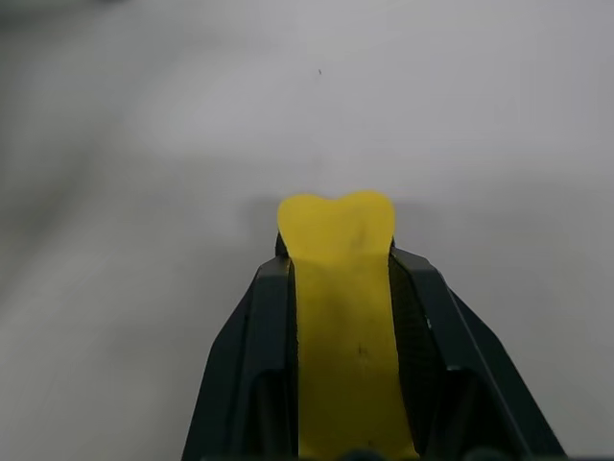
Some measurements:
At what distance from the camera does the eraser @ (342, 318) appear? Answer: 8.6 centimeters
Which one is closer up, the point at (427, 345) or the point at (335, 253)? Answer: the point at (427, 345)
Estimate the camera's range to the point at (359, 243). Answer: 9.7 centimeters
